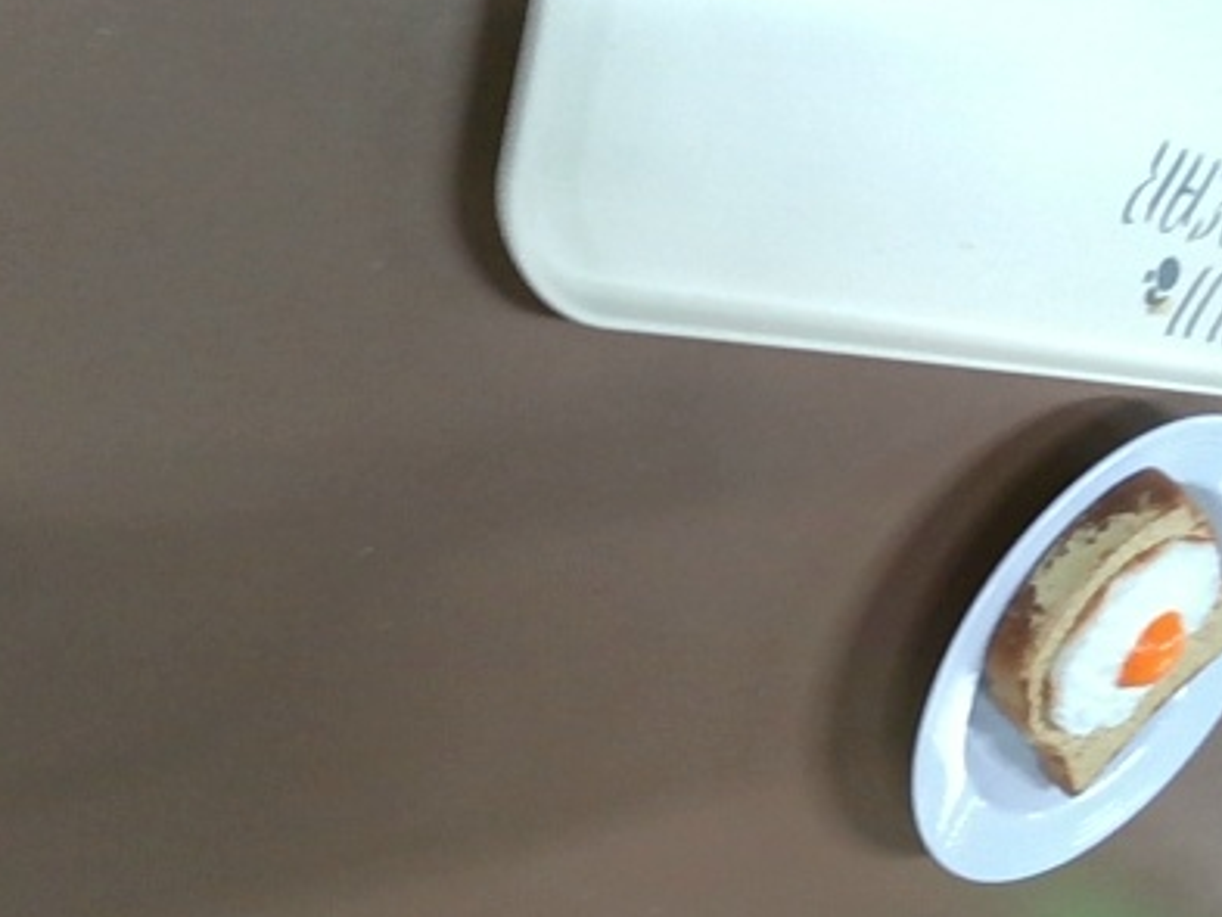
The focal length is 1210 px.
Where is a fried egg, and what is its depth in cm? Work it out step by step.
Location: (1142, 623)
Endpoints: (1067, 729), (1201, 542)
Size in the image = √((1201 - 1067)² + (729 - 542)²) = 230 px
Physical size ≈ 8.8 cm
Depth = focal length · physical size / size in the image = 1210 · 8.8 / 230 = 46.3 cm
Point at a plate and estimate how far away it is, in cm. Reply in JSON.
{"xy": [996, 825], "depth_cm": 50.7}
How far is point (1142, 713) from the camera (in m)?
0.509
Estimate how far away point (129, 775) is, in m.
0.298
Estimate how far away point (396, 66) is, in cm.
25.9
